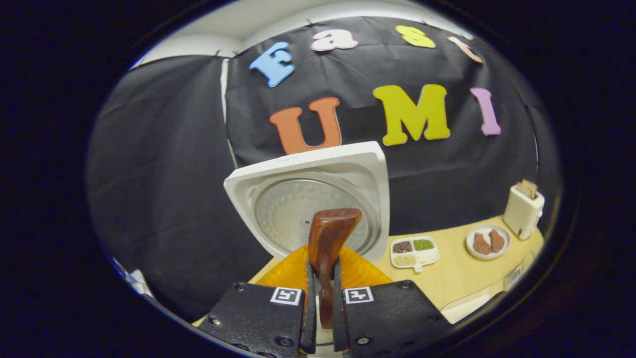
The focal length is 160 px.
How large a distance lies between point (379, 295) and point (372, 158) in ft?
0.433

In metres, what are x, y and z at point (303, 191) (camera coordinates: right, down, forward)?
(-0.020, 0.013, 0.194)

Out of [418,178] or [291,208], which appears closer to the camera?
[291,208]

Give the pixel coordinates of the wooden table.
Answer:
[457, 278]

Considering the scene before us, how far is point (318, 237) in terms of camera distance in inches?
3.71

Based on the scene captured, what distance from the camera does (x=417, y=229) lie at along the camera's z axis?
68.9cm

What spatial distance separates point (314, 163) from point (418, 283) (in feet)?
1.480

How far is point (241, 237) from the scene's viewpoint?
2.348 feet

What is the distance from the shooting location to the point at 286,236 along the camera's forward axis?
0.236 metres

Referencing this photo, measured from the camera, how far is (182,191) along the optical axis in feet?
1.953

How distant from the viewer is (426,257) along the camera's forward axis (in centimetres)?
36.7

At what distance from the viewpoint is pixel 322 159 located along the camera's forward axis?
0.162 metres

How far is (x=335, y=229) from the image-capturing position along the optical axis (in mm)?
93

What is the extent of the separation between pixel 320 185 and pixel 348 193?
0.033m

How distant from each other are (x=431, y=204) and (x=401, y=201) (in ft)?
0.548

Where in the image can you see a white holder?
(522, 209)

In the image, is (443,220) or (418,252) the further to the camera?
(443,220)

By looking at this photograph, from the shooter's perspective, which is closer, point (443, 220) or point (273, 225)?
point (273, 225)

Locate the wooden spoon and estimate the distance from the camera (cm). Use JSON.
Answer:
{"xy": [330, 233], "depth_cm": 9.3}

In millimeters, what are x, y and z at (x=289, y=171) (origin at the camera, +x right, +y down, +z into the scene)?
(-35, -14, 182)
